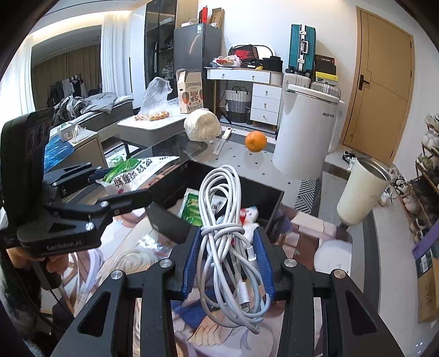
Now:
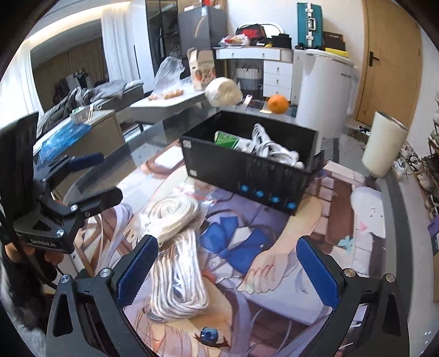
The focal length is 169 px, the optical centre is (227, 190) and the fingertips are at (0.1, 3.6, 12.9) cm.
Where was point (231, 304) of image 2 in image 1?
[183, 351]
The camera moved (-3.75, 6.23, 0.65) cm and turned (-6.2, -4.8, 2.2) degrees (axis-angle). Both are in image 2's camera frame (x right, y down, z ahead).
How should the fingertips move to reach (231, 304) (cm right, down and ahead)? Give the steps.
In image 1: (183, 351)
Lens distortion: too large to triangulate
Depth by eye ~ 13.7 cm
Right of the camera ~ 0.4 cm
Down from the camera ~ 11.1 cm
Offset = (right, down, depth) - fingertips = (0.4, 11.1, 13.7) - (0.1, 3.6, 12.9) = (0.3, 7.5, 0.8) cm
Between the fingers? no
